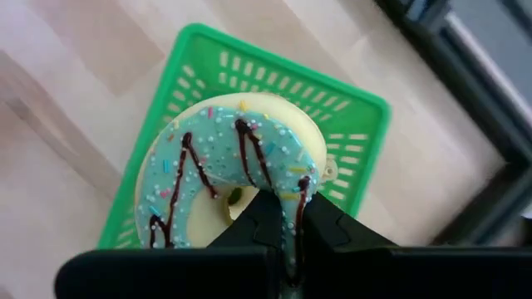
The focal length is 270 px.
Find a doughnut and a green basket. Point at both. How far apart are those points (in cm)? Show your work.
Doughnut: at (241, 145), depth ≈ 8.5 cm
Green basket: at (217, 66), depth ≈ 13.7 cm
Difference in the image plane ≈ 4.4 cm
Depth difference = 13.7 - 8.5 = 5.2 cm
Straight-line distance = √(difference in the image plane² + depth difference²) = √(4.4² + 5.2²) = 6.8 cm
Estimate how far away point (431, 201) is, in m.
0.201
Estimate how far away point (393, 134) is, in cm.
19.8
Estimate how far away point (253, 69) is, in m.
0.137
